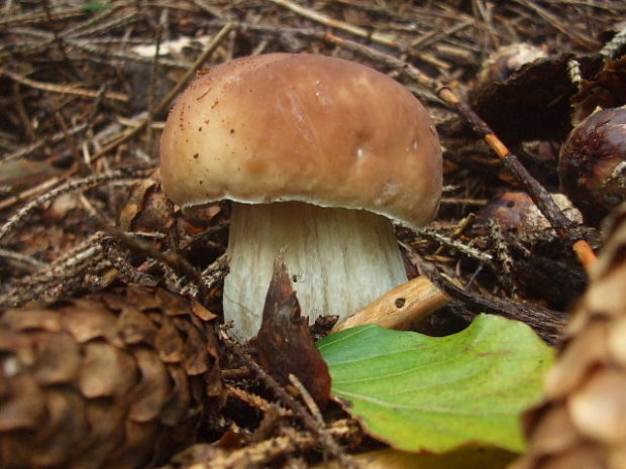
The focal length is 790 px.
**Question:** So which is further, the white mushroom stem or the mushroom?
**Answer:** The white mushroom stem.

**Question:** need width of the mushroom
**Answer:** 8.6 cm.

**Question:** Planning a pinch grasp on the pale wooden stick: how wide is it?
**Answer:** 1.3 cm.

**Question:** I need the actual distance from the mushroom at pixel [304, 177] to the green leaf at pixel [439, 383], not the on-screen one.
**Answer:** 7.0 cm.

**Question:** Length of the curled dry leaf at pixel [291, 340] (longest side)?
**Answer:** 4.2 cm.

**Question:** What is the maximum extent of the pale wooden stick?
**Answer:** 3.6 cm.

